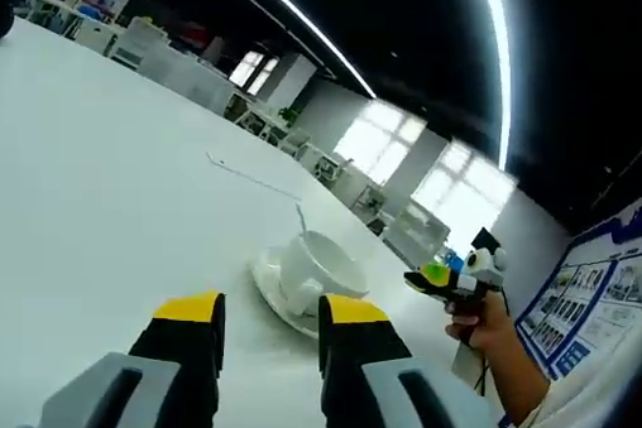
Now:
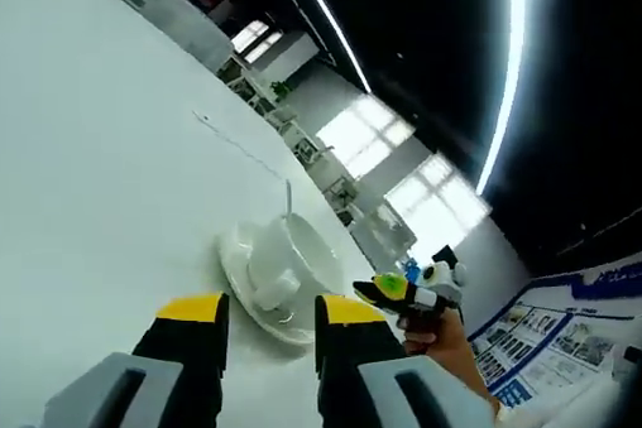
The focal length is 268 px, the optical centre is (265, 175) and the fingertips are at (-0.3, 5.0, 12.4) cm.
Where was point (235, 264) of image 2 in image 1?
[268, 282]
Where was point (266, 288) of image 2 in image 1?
[294, 296]
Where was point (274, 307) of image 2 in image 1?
[302, 311]
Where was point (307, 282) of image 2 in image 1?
[329, 285]
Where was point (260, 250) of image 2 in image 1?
[286, 267]
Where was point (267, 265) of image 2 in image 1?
[293, 278]
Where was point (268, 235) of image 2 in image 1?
[290, 253]
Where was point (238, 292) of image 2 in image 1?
[273, 304]
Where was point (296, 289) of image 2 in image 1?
[319, 292]
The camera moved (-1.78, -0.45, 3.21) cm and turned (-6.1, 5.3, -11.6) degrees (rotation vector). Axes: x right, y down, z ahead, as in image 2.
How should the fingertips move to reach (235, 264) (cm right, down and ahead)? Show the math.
In image 1: (268, 282)
Lens distortion: too large to triangulate
Estimated depth ≈ 21.9 cm
Right of the camera ≈ -2.5 cm
Down from the camera ≈ 7.6 cm
Offset = (right, down, depth) - fingertips = (-2.5, 7.6, 21.9) - (-0.3, 5.0, 12.4) = (-2.2, 2.6, 9.5) cm
Would closing now pinch that exact spot? no
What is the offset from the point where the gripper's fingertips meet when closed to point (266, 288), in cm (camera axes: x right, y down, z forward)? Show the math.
In image 1: (294, 296)
Lens distortion: too large to triangulate
Estimated depth ≈ 19.3 cm
Right of the camera ≈ 0.1 cm
Down from the camera ≈ 8.7 cm
Offset = (right, down, depth) - fingertips = (0.1, 8.7, 19.3) - (-0.3, 5.0, 12.4) = (0.4, 3.7, 6.9) cm
Would closing now pinch that exact spot? no
